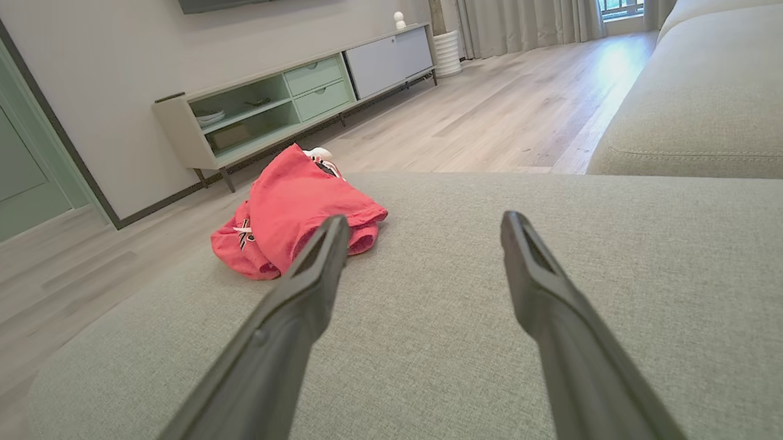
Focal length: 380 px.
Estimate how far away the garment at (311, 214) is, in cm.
40.2
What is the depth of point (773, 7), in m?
0.991
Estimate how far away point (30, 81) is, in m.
1.504
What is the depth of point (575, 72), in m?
2.357
